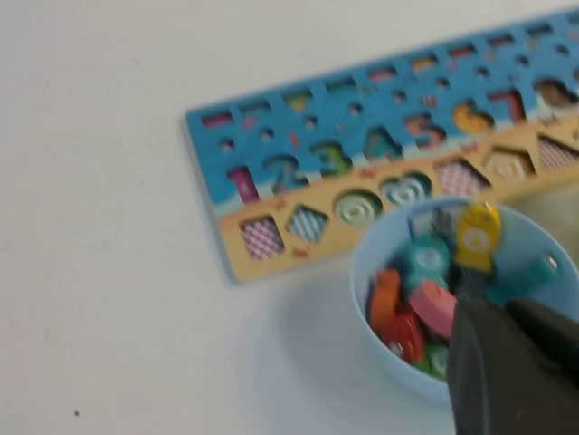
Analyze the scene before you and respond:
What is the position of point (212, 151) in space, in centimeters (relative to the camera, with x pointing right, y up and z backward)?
(-6.3, 5.7, -43.8)

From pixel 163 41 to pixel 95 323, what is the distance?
12.41 inches

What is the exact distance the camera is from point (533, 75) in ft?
1.51

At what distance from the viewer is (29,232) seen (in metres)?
0.41

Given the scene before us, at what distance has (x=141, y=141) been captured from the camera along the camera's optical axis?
461 millimetres

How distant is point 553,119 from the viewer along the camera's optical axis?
16.79 inches

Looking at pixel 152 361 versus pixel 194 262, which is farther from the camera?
pixel 194 262

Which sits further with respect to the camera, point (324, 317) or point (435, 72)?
point (435, 72)

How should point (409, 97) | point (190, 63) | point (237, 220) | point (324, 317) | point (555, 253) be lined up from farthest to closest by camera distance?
point (190, 63), point (409, 97), point (237, 220), point (324, 317), point (555, 253)

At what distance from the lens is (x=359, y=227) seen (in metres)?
0.38

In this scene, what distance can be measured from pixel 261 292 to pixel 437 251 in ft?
0.37

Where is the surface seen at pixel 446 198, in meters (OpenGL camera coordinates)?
(0.094, 0.015, -0.333)

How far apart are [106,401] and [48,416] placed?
0.110 feet

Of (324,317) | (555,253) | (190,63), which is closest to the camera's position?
(555,253)

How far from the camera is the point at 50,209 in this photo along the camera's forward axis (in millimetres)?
423

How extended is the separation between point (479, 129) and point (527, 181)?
5.9cm

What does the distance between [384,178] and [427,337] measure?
5.42 inches

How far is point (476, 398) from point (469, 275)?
27.0cm

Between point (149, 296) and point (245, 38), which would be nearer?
point (149, 296)

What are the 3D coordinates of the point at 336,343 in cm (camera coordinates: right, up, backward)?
(2.7, -7.2, -33.0)

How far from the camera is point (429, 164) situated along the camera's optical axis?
411 millimetres

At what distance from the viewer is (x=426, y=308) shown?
0.30 m

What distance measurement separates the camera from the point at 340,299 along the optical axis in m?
0.35
